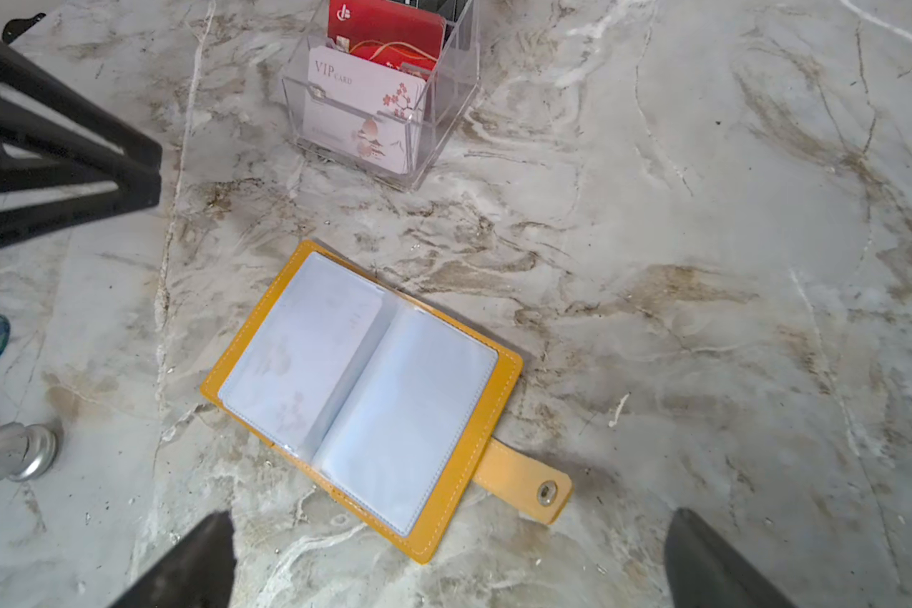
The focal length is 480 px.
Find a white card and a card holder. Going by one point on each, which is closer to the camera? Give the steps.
White card: pixel (353, 81), depth ≈ 30.8 cm
Card holder: pixel (363, 382), depth ≈ 25.9 cm
Depths: 25.9 < 30.8
Closer to the camera: card holder
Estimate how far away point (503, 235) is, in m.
0.292
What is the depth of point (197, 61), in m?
0.406
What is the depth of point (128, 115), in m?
0.392
